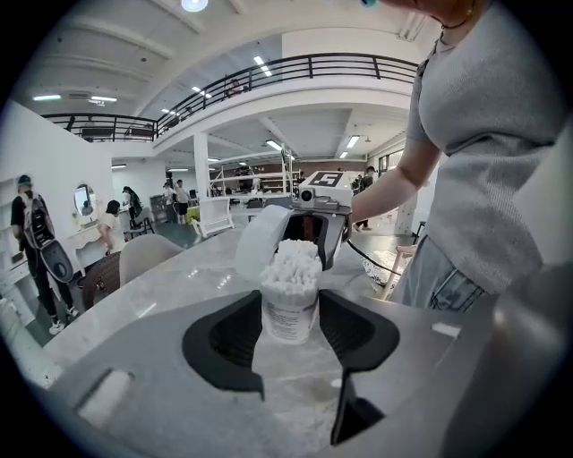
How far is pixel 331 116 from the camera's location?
2697mm

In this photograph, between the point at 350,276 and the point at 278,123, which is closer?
the point at 350,276

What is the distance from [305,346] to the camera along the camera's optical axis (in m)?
0.180

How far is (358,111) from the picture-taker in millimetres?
1939

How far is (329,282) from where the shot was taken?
333mm

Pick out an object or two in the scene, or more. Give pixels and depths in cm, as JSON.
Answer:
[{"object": "container", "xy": [289, 299], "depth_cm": 8.9}]

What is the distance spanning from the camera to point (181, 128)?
251.3 centimetres

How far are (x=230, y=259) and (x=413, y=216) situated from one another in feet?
11.876

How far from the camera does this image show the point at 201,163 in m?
2.813

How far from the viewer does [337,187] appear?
20.7 centimetres

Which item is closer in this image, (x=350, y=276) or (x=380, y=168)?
(x=350, y=276)

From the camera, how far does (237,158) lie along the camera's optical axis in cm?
265.9

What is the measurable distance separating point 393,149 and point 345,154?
1.906 meters

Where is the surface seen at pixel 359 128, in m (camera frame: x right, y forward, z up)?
(2.006, 3.106, 2.720)

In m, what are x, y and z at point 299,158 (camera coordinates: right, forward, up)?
(0.468, 5.603, 2.875)

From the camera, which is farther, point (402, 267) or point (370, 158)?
point (370, 158)

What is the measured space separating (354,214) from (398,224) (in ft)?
12.230

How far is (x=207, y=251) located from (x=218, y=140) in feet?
15.288
